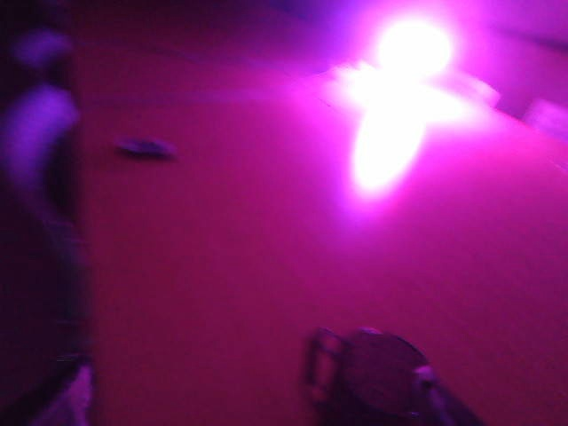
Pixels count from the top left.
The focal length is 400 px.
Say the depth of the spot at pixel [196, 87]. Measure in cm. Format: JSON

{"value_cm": 114.2}

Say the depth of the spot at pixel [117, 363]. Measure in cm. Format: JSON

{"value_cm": 38.6}

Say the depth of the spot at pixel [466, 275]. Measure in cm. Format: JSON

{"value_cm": 58.9}

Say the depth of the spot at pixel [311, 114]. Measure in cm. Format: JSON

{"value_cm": 109.3}

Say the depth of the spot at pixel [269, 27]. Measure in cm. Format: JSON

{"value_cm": 216.7}

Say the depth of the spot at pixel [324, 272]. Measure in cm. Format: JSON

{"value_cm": 54.8}

